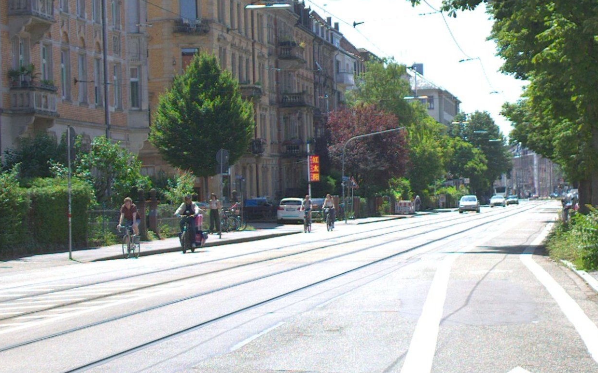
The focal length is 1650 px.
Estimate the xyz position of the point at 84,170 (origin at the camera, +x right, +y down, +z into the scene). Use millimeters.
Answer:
(-7004, -523, 54132)

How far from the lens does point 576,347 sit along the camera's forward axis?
16407 mm

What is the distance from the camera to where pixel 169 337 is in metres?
18.0

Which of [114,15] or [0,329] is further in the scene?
[114,15]

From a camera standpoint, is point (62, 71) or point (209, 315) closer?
point (209, 315)

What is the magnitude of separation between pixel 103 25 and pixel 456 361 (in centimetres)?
6185

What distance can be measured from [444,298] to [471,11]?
2949cm

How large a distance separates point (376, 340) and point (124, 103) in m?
61.8

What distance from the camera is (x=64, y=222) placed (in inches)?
1947

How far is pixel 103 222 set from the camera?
5306cm

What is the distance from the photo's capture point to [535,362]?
48.7 feet

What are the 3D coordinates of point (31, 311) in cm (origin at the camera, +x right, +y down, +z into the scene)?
(-373, 173, 2305)

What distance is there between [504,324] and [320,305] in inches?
159

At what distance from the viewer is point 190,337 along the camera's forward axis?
710 inches

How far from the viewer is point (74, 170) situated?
5432 centimetres

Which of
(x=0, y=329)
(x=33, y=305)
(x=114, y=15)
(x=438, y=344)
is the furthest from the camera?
(x=114, y=15)

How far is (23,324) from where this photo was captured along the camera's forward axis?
2086cm

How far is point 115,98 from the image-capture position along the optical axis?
77.4m

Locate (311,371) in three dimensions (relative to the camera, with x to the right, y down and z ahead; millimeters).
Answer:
(108, 1598, 14352)

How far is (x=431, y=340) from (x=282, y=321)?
296cm

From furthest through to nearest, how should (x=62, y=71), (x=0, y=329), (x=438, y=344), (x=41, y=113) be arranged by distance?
(x=62, y=71), (x=41, y=113), (x=0, y=329), (x=438, y=344)

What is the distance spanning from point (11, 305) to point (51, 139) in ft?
110
